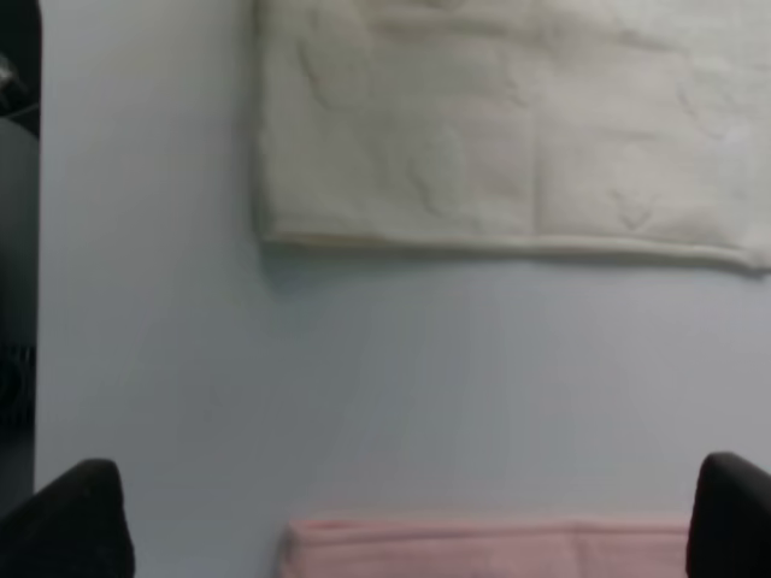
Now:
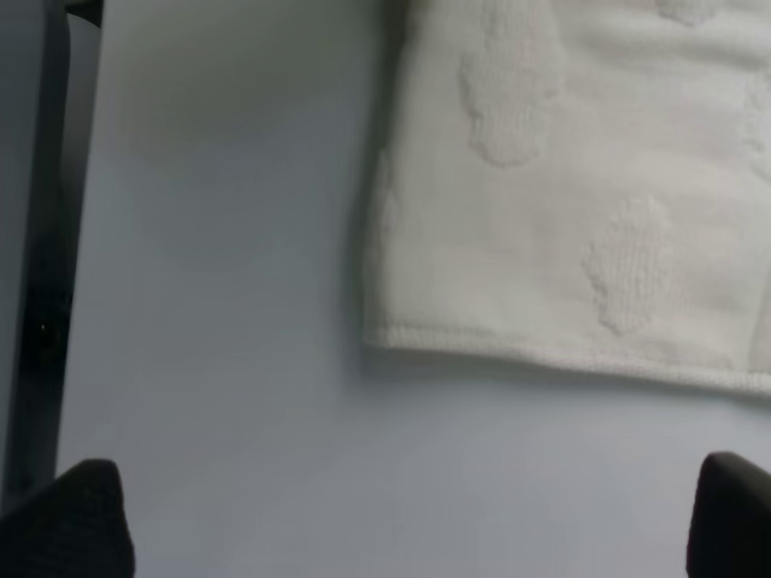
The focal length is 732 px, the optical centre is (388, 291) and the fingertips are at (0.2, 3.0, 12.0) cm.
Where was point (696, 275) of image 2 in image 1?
[487, 173]
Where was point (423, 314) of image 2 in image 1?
[300, 210]
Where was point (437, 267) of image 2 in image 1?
[305, 180]
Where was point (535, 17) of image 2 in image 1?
[345, 13]
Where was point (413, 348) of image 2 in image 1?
[297, 234]
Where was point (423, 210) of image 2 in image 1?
[288, 142]
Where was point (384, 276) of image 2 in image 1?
[268, 187]
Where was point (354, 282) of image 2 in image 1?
[250, 206]
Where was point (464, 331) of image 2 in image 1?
[331, 220]
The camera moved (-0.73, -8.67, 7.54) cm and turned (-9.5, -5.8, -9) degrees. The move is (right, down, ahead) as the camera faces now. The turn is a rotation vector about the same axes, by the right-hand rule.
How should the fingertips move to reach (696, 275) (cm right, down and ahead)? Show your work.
Same point in image 1: (487, 173)
Lens distortion: small
With the camera's turn undone = (487, 173) rotated by (9.5, 5.8, 9) degrees = (598, 65)
Parallax in y = 65 − 275 = -210 px
Pixels from centre = 65 − 291 = -226 px
Depth = (focal length × move down − pixels from centre × move ahead) / parallax = (732 × (-8.67) − (-226) × 7.54) / (-210) = (-6346.44 − (-1704.04)) / (-210) = -4642.4 / (-210) = 22.1 cm
Right of the camera = (x − centre x) × depth / focal length = (696 − 388) × 22.1 / 732 = 9.3 cm
Down from the camera = (y − centre y) × depth / focal length = (275 − 291) × 22.1 / 732 = -0.5 cm
From the fingertips = (right, down, depth) − fingertips = (9.3, -0.5, 22.1) − (0.2, 3.0, 12.0) = (9.1, -3.5, 10.1) cm
Would the fingertips close on that exact spot? no
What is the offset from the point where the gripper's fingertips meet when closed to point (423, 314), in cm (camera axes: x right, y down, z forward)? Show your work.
Same point in image 1: (300, 210)
Lens distortion: small
With the camera's turn undone = (300, 210) rotated by (9.5, 5.8, 9) degrees = (396, 78)
Parallax in y = 78 − 314 = -236 px
Pixels from centre = 78 − 291 = -213 px
Depth = (focal length × move down − pixels from centre × move ahead) / parallax = (732 × (-8.67) − (-213) × 7.54) / (-236) = (-6346.44 − (-1606.02)) / (-236) = -4740.42 / (-236) = 20.1 cm
Right of the camera = (x − centre x) × depth / focal length = (423 − 388) × 20.1 / 732 = 1.0 cm
Down from the camera = (y − centre y) × depth / focal length = (314 − 291) × 20.1 / 732 = 0.6 cm
From the fingertips = (right, down, depth) − fingertips = (1.0, 0.6, 20.1) − (0.2, 3.0, 12.0) = (0.8, -2.4, 8.1) cm
Would the fingertips close on that exact spot? no
